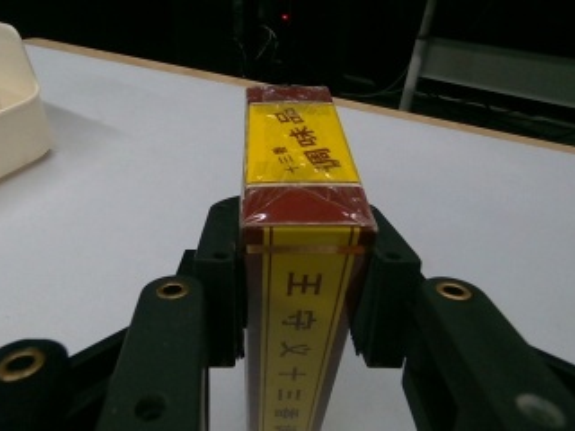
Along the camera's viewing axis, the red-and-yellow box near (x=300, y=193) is 7.4 centimeters out.
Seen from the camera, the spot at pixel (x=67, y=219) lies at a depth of 24.7 centimeters.
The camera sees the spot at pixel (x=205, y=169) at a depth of 29.5 centimeters.
